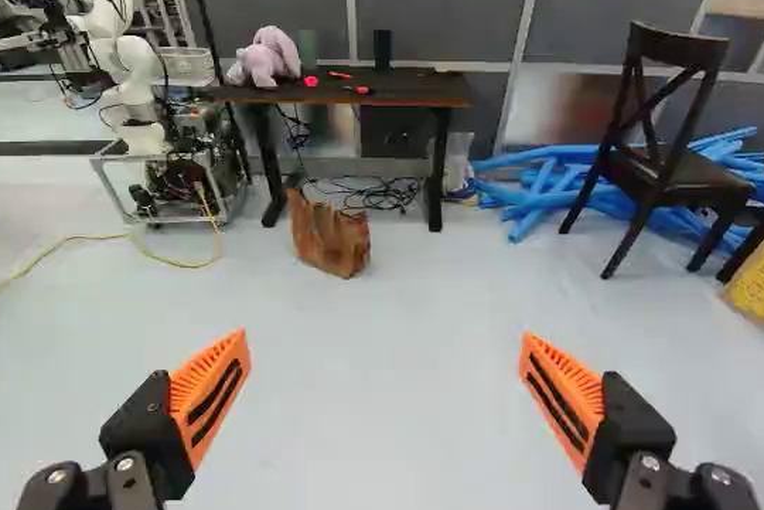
| true width of the brown bag | 37 cm |
| nearest pick (the desk, the blue tubes) | the desk |
| estimated depth of the brown bag | 139 cm |
